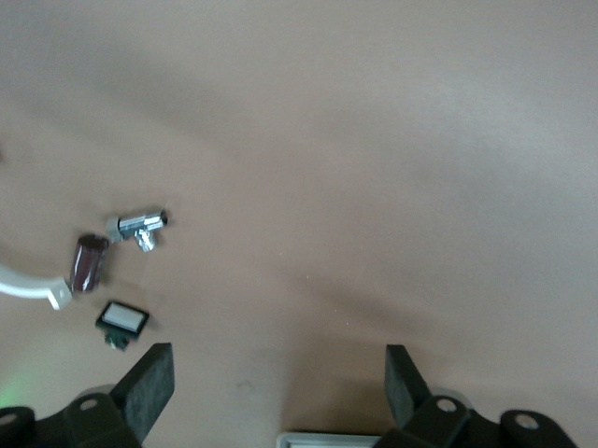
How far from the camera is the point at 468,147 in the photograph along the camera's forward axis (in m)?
0.342

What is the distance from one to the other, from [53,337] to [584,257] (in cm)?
64.1

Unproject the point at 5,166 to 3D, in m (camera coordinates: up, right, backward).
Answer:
(0.060, -0.292, -0.353)

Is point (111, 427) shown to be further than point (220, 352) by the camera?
No

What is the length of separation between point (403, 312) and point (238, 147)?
27.0 cm

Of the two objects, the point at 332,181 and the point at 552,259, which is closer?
the point at 332,181

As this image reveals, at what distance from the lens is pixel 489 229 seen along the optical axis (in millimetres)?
383

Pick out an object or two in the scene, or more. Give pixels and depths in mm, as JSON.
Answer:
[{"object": "metal fitting", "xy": [140, 225], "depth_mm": 362}, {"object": "white switch", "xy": [121, 320], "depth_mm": 414}]

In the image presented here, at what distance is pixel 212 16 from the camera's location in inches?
11.57

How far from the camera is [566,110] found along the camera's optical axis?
0.327m

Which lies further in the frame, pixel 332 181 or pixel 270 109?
pixel 332 181

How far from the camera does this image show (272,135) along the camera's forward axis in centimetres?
33.9

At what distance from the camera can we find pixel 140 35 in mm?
301

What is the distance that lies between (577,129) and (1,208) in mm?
576

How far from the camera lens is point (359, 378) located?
0.488 m

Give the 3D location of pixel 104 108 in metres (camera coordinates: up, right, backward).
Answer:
(0.109, -0.180, -0.328)

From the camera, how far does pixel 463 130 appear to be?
0.335m

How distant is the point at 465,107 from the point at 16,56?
395 millimetres
